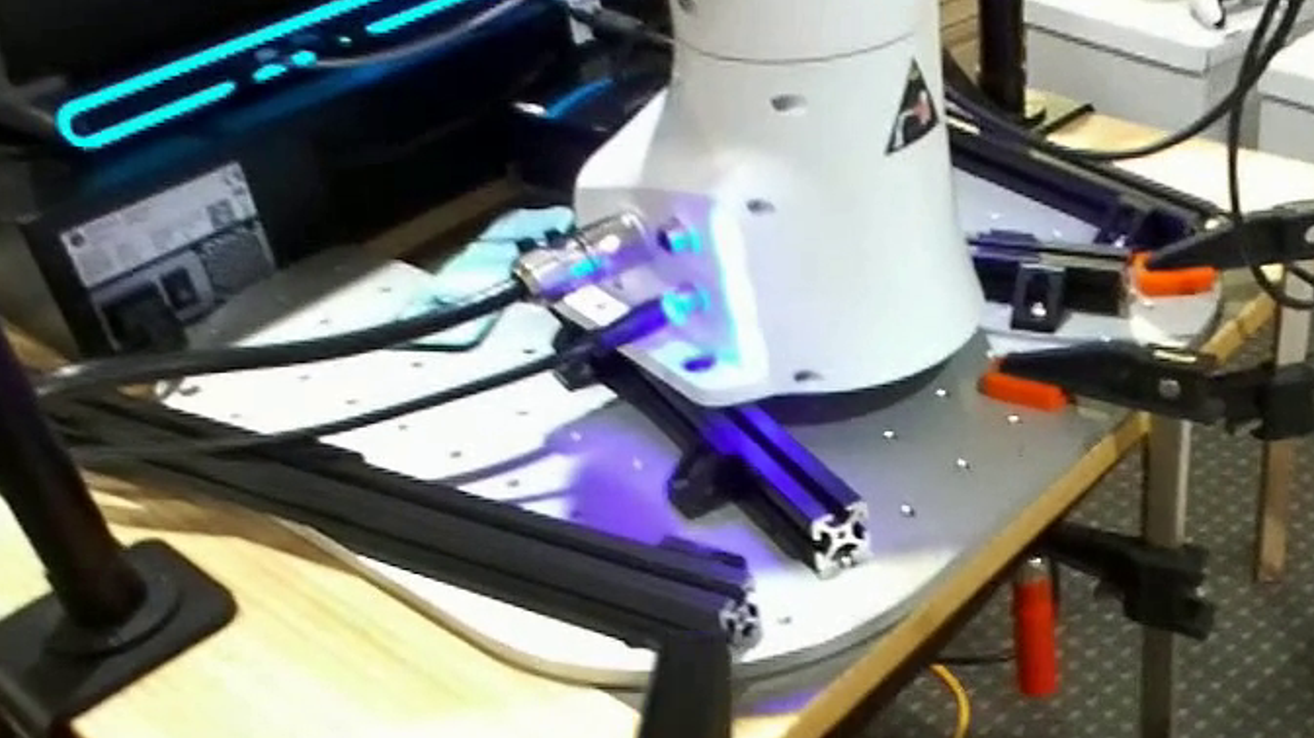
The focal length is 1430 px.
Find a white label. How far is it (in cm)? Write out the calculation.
Location: (196, 207)
Endpoints: (73, 262), (248, 190)
Size in the image = √((248 - 73)² + (262 - 190)²) = 189 px
True size ≈ 9.7 cm
Distance from the camera = focal length · true size / size in the image = 1430 · 9.7 / 189 = 73.4 cm
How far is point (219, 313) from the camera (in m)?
0.79
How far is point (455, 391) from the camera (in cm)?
59.3
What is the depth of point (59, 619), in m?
0.58
